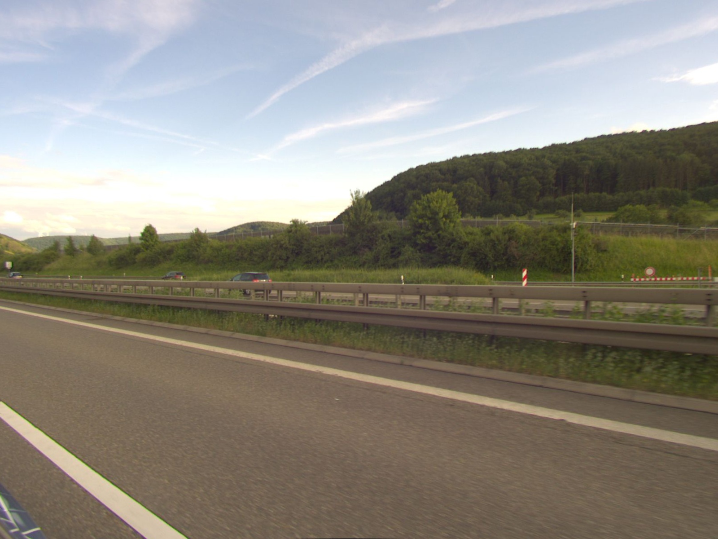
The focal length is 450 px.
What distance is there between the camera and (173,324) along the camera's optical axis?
1238 cm

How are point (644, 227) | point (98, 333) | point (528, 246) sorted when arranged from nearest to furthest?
point (98, 333)
point (528, 246)
point (644, 227)

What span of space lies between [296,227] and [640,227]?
1714 inches

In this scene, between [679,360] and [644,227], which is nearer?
[679,360]

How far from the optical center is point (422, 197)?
5262 centimetres

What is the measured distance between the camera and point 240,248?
71.2 metres

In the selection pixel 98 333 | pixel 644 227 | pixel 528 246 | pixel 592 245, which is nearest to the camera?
pixel 98 333

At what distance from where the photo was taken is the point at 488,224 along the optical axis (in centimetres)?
5582

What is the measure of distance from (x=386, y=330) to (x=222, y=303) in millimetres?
4892

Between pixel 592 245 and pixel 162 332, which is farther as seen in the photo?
pixel 592 245

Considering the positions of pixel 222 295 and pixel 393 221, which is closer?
pixel 222 295

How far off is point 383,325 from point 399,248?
45424mm

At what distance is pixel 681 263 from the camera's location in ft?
138

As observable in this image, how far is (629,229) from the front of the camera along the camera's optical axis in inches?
1983

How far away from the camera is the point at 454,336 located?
7.61 meters

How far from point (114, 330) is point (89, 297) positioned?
6.68m

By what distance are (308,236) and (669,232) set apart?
4375 centimetres

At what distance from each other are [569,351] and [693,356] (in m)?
1.39

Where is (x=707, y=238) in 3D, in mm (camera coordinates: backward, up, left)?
(-45144, 3013, -34562)

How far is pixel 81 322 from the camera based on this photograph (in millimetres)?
14077

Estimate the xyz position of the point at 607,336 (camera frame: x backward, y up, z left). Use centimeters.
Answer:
(-579, -83, -318)

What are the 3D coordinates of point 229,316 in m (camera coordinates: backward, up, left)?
(-11.70, -1.20, 3.39)

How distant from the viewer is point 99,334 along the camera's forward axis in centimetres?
1126
